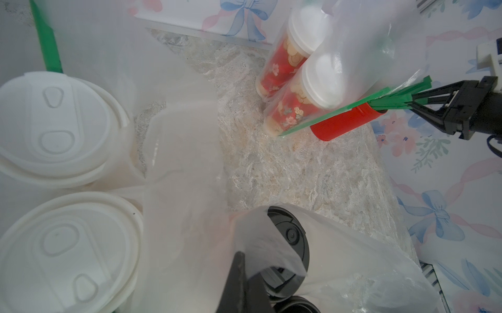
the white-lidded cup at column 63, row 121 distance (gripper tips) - 17 cm
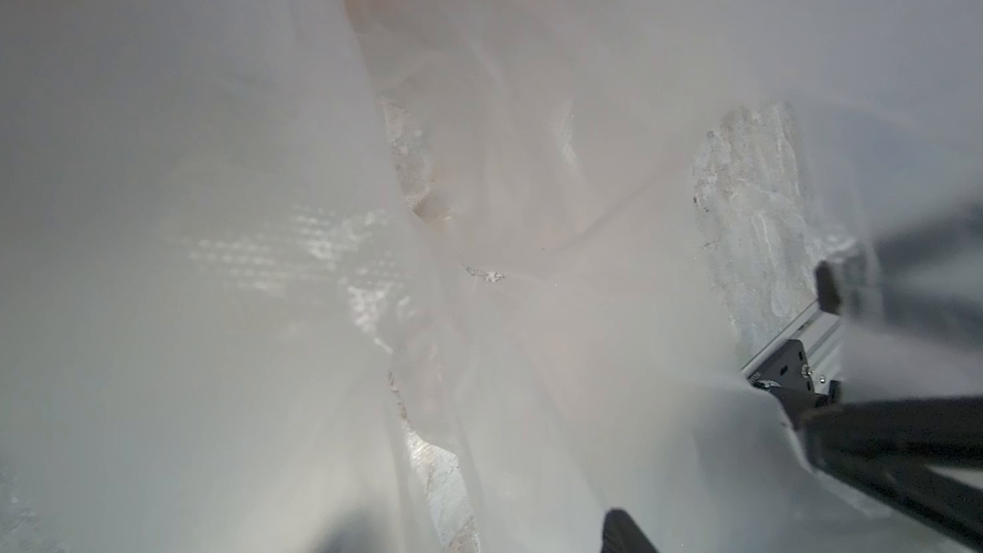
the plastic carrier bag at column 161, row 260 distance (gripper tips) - 22 cm
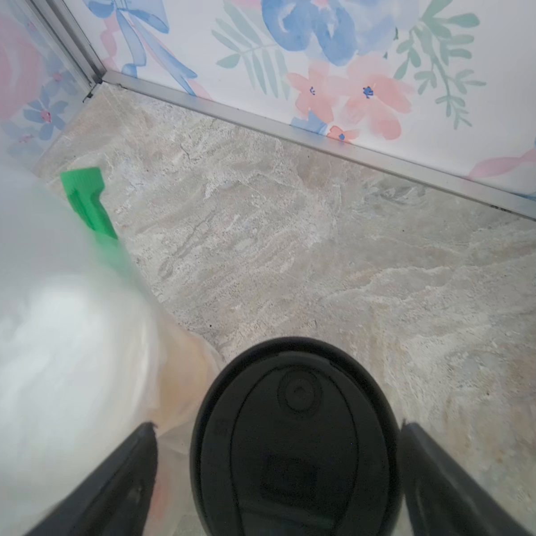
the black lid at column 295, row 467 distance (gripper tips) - 3 cm
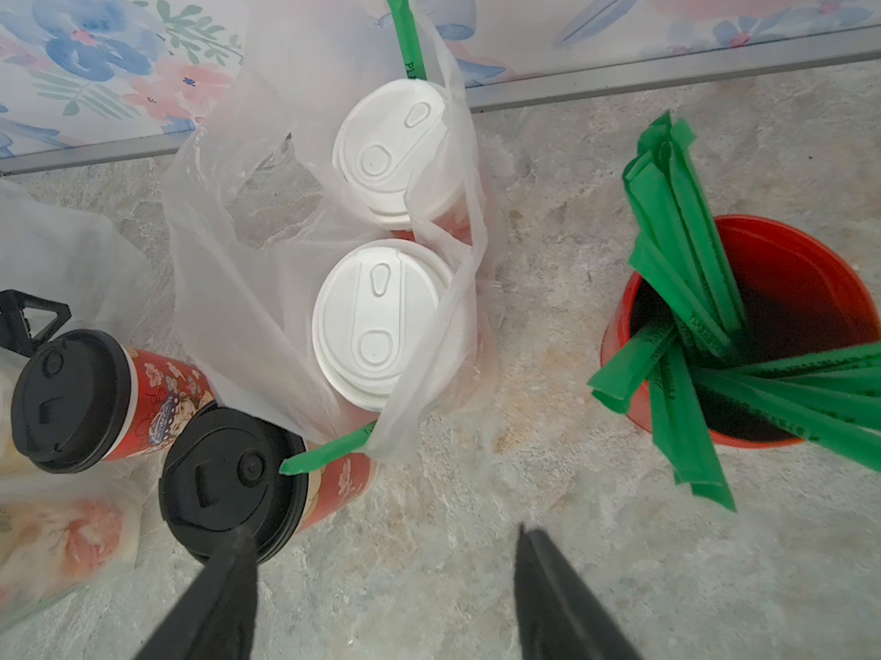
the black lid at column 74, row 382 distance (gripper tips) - 31 cm
